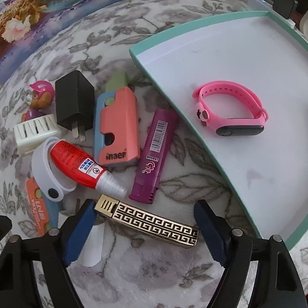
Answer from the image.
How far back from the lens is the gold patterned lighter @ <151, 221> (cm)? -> 10.3cm
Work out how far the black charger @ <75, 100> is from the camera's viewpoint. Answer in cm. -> 11.8cm
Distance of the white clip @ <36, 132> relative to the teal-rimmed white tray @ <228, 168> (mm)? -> 181mm
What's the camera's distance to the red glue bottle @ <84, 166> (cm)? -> 11.9cm
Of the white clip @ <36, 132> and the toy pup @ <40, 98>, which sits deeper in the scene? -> the toy pup
